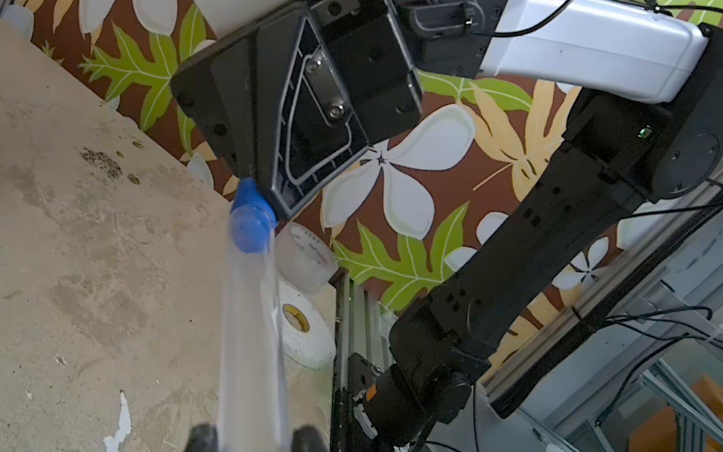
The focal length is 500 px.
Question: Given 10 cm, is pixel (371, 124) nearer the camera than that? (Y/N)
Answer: N

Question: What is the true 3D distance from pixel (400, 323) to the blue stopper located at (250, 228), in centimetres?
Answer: 44.1 cm

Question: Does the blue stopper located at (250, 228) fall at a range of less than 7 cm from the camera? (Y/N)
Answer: N

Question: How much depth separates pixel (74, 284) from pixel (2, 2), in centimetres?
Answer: 28.6 cm

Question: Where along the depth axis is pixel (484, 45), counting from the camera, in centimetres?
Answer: 31.8 cm

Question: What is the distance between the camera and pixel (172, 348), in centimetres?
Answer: 44.7 cm

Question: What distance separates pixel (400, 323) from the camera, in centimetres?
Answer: 56.2 cm

